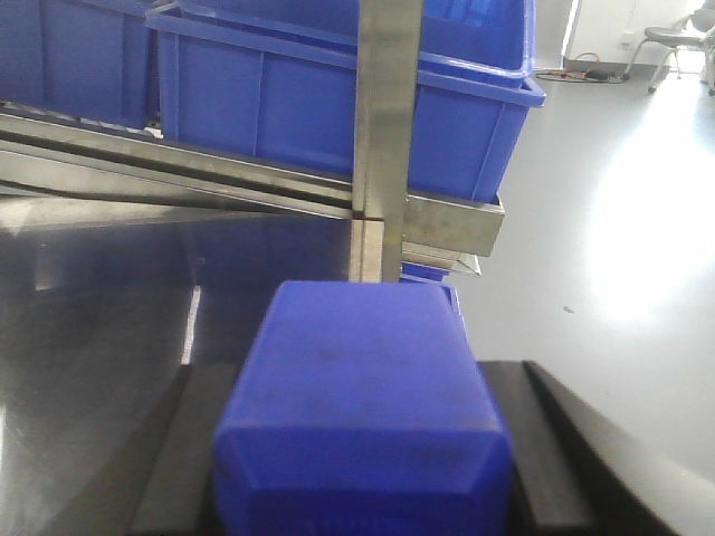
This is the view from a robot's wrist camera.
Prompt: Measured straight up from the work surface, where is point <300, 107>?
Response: 11.1 cm

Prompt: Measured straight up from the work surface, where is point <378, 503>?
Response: 22.7 cm

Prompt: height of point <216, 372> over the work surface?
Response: 21.8 cm

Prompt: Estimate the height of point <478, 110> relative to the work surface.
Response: 12.1 cm

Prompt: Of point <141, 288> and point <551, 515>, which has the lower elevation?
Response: point <141, 288>

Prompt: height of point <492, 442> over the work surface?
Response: 23.3 cm

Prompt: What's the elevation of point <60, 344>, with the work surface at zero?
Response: 0.0 cm

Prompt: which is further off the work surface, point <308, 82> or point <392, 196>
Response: point <308, 82>

